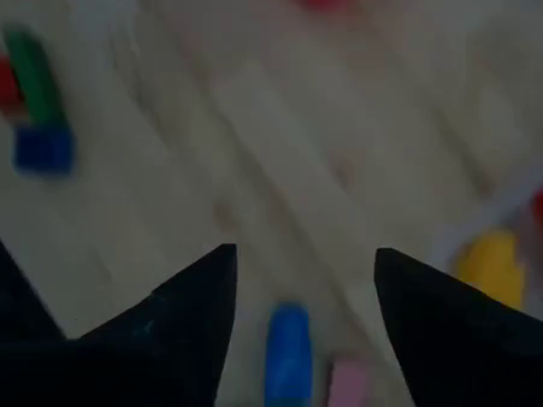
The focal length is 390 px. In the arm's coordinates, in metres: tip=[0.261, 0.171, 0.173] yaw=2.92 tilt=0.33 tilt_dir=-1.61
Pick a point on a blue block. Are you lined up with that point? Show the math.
Blue block: pixel (288, 353)
Going straight down, the gripper lands at: (303, 209)
Offset right in the picture: about -0.011 m
Offset up in the picture: about -0.099 m
Picture right, in the arm's axes = (cos(yaw), sin(yaw)) = (cos(2.92), sin(2.92)) = (-0.976, 0.220)
Picture up, in the arm's axes = (-sin(yaw), cos(yaw)) = (-0.220, -0.976)
Move = offset right * picture right + offset up * picture up = -0.011 * (-0.976, 0.220) + (-0.099) * (-0.220, -0.976) = (0.033, 0.094) m
Goal = tip + move = (0.261, 0.171) + (0.033, 0.094) = (0.294, 0.265) m
Length of the move = sqrt(0.033^2 + 0.094^2) = 0.100 m
Lined up (within 0.02 m)? 0.100 >= 0.02, so no
